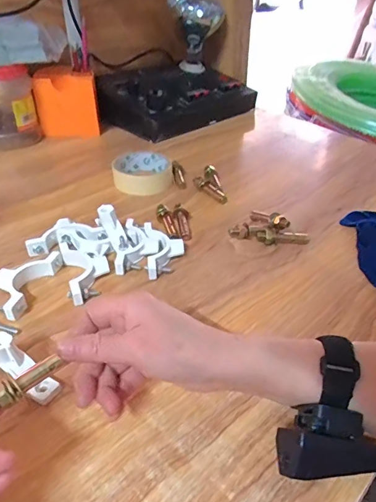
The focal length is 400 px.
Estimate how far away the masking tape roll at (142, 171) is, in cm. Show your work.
Opposite edges: (112, 174), (172, 174)
Physical size ≈ 8.9 cm
Size in pixels = 172 - 112 = 60 px
Depth = focal length * physical size / size in pixels = 400 * 8.9 / 60 = 59.3 cm
